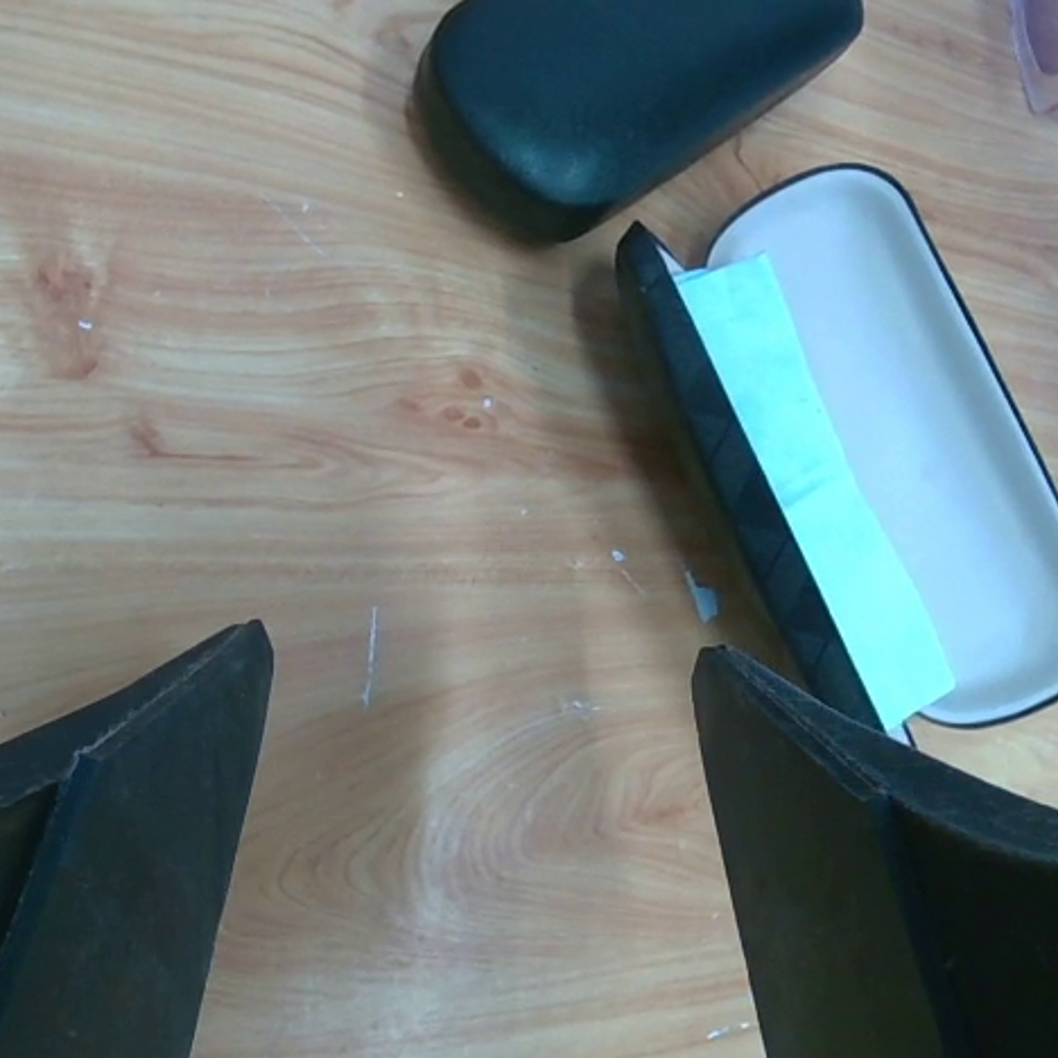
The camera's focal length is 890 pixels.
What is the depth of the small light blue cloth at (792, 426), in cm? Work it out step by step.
Real size ≈ 13.2 cm
Edge pixels: (721, 269), (919, 708)
Size in the image = sqrt((919 - 721)^2 + (708 - 269)^2) = 482 px
Depth = focal length * real size / size in the image = 890 * 13.2 / 482 = 24.4 cm
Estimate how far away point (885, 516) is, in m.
0.254
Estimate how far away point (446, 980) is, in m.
0.189
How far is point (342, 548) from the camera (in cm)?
19.7
